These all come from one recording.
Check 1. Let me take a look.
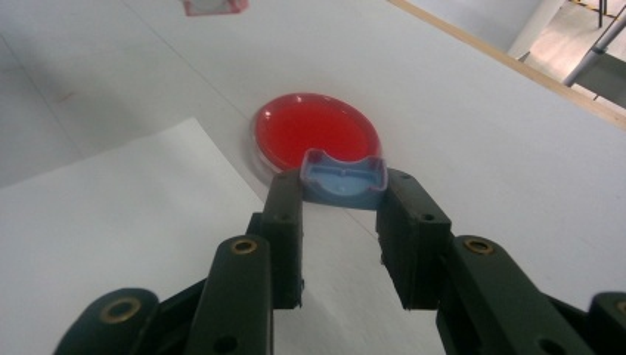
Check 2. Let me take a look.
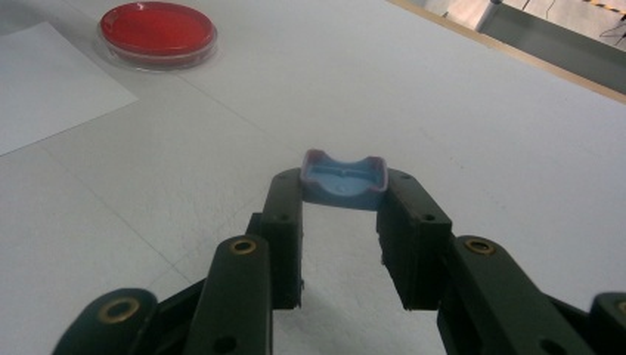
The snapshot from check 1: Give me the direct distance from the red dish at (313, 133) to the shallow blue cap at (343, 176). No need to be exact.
11 centimetres.
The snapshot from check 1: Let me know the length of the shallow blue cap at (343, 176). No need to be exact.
2 centimetres.
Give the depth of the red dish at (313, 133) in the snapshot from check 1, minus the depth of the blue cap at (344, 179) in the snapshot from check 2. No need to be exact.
11 centimetres.
